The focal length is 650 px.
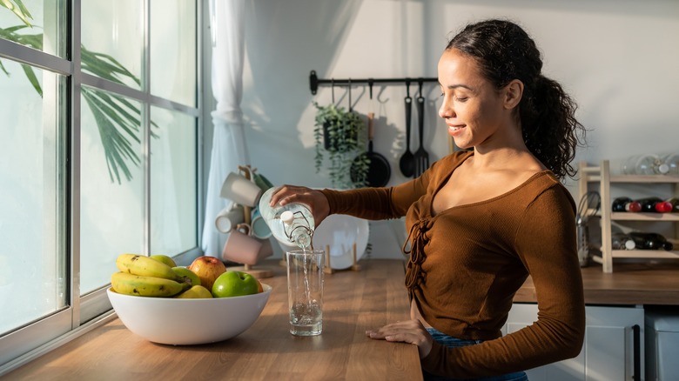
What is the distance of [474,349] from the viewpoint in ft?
3.87

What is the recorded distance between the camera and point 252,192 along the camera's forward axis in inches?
87.8

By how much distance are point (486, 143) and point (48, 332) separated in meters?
0.98

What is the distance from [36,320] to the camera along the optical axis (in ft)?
4.31

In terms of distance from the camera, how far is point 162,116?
7.36ft

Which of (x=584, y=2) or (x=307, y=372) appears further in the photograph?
(x=584, y=2)

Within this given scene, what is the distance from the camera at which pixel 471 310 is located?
1.28 metres

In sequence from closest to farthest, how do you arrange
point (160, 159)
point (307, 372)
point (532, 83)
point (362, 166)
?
1. point (307, 372)
2. point (532, 83)
3. point (160, 159)
4. point (362, 166)

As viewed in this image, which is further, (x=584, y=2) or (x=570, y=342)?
(x=584, y=2)

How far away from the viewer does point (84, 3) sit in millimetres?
1620

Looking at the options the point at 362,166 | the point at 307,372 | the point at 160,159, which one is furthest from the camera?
the point at 362,166

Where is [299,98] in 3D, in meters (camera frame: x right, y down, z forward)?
(-0.17, -0.38, 2.72)

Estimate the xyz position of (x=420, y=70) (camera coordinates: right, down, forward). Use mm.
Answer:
(332, -497, 2688)

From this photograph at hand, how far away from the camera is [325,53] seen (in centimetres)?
271

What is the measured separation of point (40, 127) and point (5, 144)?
0.45ft

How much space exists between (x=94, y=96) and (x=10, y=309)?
0.63 meters

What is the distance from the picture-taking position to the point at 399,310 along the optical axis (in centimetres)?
163

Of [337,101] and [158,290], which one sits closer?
[158,290]

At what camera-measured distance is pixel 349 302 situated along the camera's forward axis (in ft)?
5.71

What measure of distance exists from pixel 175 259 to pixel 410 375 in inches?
57.1

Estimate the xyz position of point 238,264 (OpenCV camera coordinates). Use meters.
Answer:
(-0.38, 0.27, 2.42)

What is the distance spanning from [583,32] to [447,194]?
1563 mm

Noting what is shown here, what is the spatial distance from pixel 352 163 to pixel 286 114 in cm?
34
